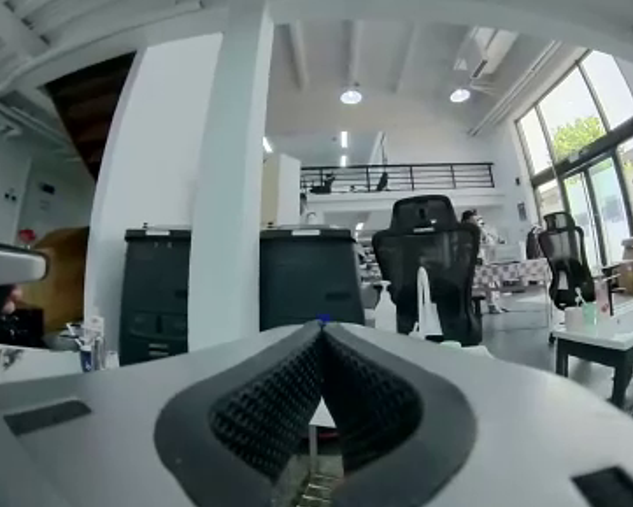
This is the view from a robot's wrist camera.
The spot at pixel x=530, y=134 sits 508.6 cm from the camera.
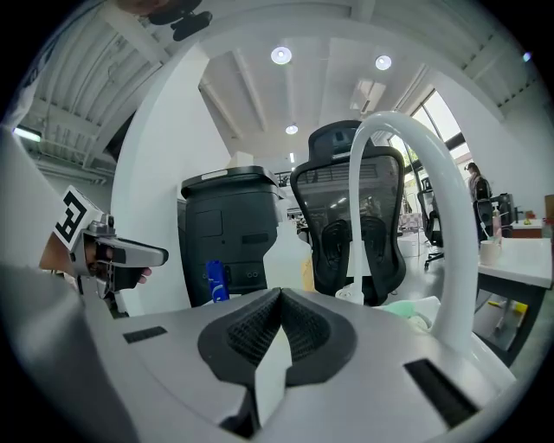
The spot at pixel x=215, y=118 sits 439.2 cm from the camera.
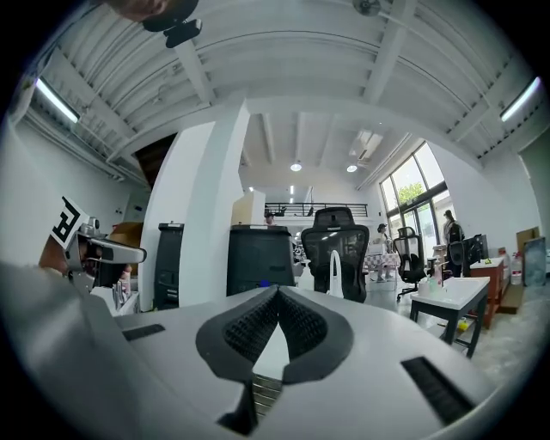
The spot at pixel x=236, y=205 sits 254.2 cm from the camera.
